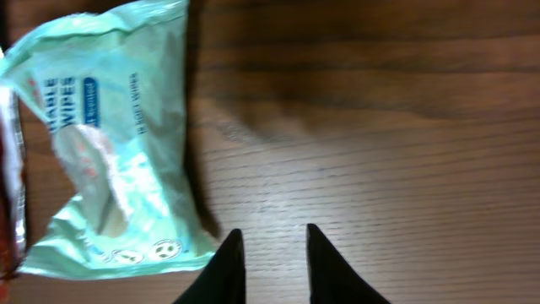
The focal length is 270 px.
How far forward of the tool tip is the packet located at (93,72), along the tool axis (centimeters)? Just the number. 4.8
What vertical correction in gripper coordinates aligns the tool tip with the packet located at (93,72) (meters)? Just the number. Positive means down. -0.053
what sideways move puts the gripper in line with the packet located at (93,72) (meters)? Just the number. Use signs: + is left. +0.075
